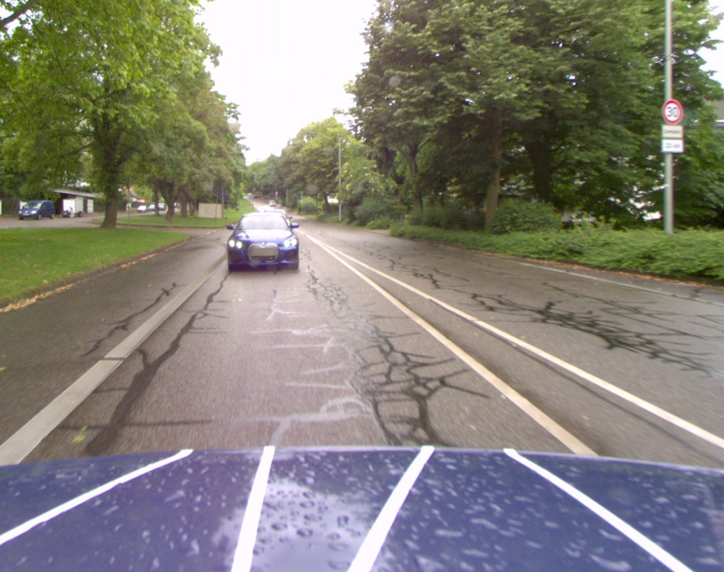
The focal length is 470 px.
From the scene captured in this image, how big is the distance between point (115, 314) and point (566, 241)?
1324 cm

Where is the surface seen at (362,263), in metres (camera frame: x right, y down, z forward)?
(-0.11, -0.69, 13.92)

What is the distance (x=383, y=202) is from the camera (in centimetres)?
3758

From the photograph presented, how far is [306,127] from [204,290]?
49.8 m

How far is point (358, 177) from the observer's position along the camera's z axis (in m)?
37.3

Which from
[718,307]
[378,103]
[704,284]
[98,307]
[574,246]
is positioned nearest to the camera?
[98,307]

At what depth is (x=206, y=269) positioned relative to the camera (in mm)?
12634

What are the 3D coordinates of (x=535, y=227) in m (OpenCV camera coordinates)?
(6.00, -2.24, 18.34)

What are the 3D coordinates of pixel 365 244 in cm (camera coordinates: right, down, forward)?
(-2, -186, 2085)

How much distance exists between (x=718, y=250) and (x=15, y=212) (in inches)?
2075

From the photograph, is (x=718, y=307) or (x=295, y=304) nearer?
(x=295, y=304)

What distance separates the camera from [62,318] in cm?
692

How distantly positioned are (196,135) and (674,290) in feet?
69.8

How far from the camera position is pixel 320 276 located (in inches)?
453

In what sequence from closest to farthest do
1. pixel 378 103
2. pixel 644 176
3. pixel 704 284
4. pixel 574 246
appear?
pixel 704 284 < pixel 574 246 < pixel 378 103 < pixel 644 176

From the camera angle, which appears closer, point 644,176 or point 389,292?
point 389,292

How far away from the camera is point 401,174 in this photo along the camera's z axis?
40.7m

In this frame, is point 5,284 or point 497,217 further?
point 497,217

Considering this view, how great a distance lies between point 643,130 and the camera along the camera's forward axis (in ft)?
72.7

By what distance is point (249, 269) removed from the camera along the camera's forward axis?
11246mm

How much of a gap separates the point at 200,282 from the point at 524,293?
6821 mm

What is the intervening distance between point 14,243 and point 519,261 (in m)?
17.1

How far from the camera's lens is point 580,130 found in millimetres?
18397
